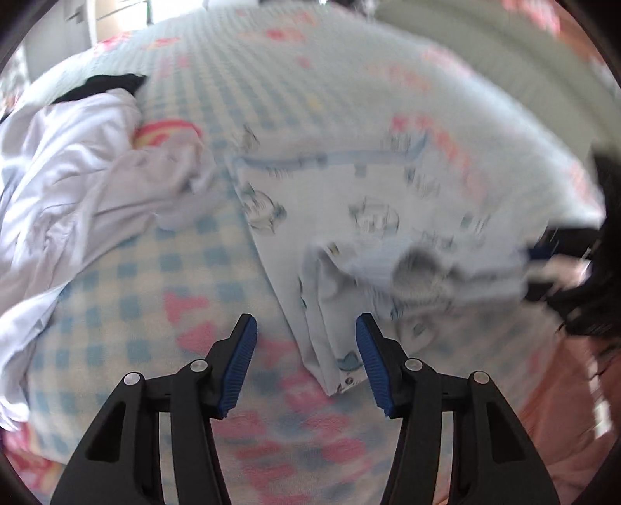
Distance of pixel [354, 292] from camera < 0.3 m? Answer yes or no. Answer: Yes.
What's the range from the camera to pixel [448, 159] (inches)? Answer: 10.6 in.
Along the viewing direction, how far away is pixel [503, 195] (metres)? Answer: 0.261 m.
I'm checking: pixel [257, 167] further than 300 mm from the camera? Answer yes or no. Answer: No.
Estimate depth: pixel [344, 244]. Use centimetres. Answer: 12.3 cm.
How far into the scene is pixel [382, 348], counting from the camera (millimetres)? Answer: 83 mm.
